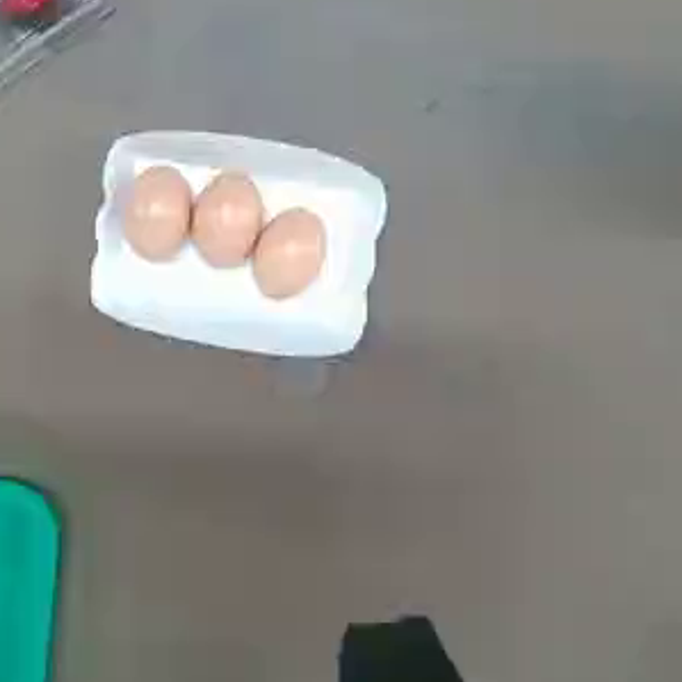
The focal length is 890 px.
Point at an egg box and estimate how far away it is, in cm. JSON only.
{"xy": [179, 297], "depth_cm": 55.8}
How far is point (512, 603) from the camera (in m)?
0.617
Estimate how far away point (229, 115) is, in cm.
55.4
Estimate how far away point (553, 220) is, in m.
0.560
